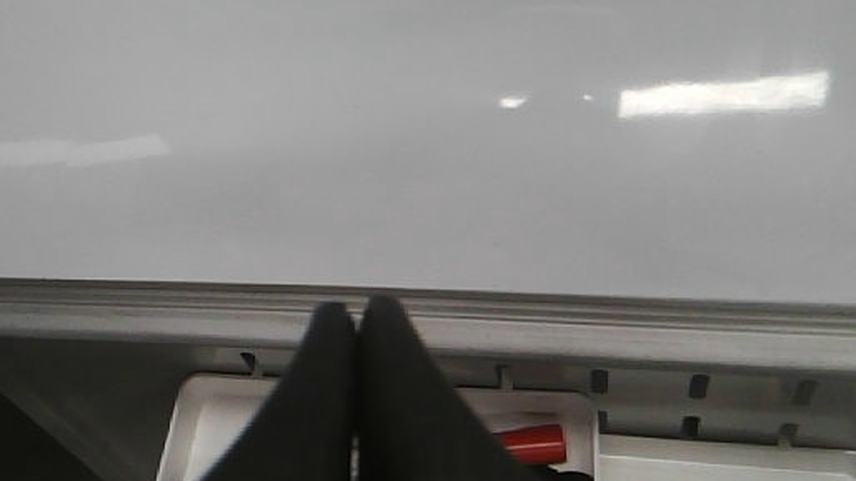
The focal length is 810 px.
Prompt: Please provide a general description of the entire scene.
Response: A glossy white surface with bright reflections fills the upper part of the view, bordered below by a pale, ridged edge. Beneath that edge is a white, open container with a red cylindrical object inside, next to another white surface and a slotted grey panel. Two dark, blurred gripper fingers extend upward from the bottom of the image.

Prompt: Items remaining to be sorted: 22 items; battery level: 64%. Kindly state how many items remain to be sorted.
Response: There are 22 items remaining to be sorted.

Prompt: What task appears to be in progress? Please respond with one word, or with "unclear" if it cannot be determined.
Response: Unclear

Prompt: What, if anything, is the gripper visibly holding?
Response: Nothing visible

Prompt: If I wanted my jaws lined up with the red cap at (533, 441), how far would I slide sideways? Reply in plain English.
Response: I need to move sideways to line up with the red cap at (533, 441), and the move is 77 mm right.

